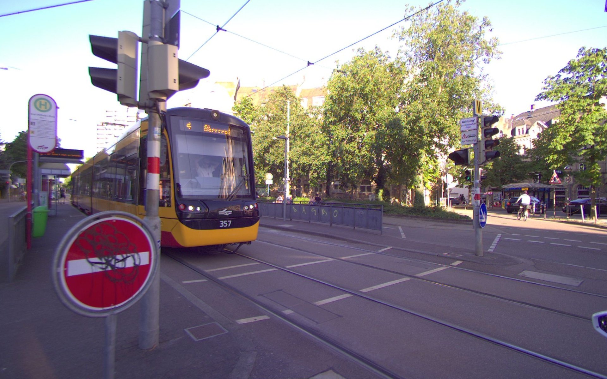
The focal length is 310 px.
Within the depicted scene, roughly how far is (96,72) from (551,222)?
22.1m

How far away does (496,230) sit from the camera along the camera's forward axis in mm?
12795

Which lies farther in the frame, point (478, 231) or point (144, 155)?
point (478, 231)

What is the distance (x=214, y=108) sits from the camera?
23.6 ft

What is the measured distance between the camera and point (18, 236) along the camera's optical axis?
6.49 metres

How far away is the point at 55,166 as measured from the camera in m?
17.1

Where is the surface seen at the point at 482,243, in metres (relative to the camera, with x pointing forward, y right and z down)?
(9.17, 5.22, 1.48)

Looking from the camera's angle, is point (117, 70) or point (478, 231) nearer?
point (117, 70)

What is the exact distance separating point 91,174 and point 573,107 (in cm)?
2958

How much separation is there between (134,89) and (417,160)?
17.9 metres

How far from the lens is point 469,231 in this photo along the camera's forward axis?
1266 centimetres

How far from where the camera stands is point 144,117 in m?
2.60

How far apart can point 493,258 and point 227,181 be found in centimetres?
628

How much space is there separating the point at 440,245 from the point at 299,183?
46.4m

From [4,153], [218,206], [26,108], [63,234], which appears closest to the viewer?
[218,206]

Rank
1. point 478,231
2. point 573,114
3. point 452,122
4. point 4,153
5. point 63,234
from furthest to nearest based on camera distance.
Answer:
point 4,153 > point 573,114 > point 452,122 > point 478,231 > point 63,234

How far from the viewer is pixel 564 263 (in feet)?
22.2

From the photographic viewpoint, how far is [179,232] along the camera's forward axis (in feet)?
20.6

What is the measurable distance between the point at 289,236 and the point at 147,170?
7.28 meters

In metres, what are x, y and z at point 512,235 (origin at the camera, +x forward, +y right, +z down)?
(11.47, 7.64, 1.54)

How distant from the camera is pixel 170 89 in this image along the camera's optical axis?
2.69 m

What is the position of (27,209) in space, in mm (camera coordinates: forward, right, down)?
(7403, -6623, 397)

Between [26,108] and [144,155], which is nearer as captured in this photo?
[144,155]
